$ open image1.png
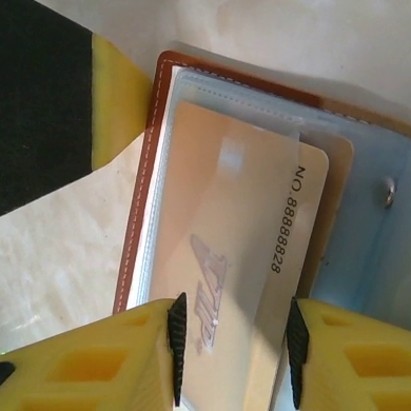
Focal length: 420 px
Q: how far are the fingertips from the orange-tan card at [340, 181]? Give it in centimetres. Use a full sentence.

The orange-tan card at [340, 181] sits 3.9 centimeters from the gripper's fingertips.

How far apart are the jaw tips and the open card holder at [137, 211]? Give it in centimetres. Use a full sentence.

The gap between the jaw tips and the open card holder at [137, 211] is about 6.5 centimeters.

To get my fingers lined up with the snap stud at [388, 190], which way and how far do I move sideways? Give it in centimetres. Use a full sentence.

Centering the tool tip on the snap stud at [388, 190] calls for a sideways translation of 3.3 centimeters right.

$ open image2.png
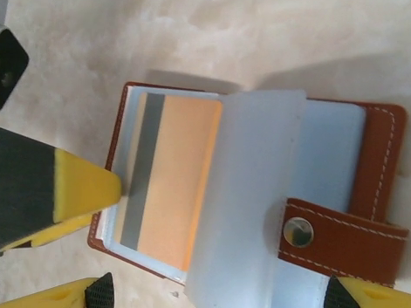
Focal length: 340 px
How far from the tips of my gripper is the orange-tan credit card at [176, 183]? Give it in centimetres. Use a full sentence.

Measured from the fingertips, the orange-tan credit card at [176, 183] is 8.7 centimeters away.

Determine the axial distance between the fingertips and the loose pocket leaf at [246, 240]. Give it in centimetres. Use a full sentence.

Looking down the gripper's axis, the fingertips are behind the loose pocket leaf at [246, 240] by 3.1 centimeters.

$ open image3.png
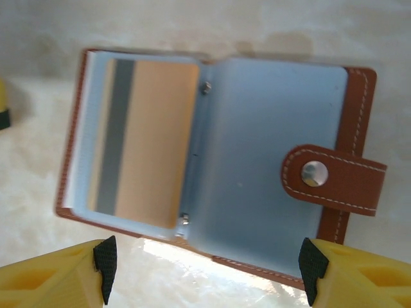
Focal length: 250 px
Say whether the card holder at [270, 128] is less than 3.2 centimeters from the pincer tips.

No

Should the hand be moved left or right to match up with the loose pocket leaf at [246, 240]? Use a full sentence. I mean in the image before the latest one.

In the photo, the loose pocket leaf at [246, 240] is found to the right of the gripper.

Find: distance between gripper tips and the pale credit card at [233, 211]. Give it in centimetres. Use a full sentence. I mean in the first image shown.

The Euclidean distance from the gripper fingertips to the pale credit card at [233, 211] is 2.8 centimeters.

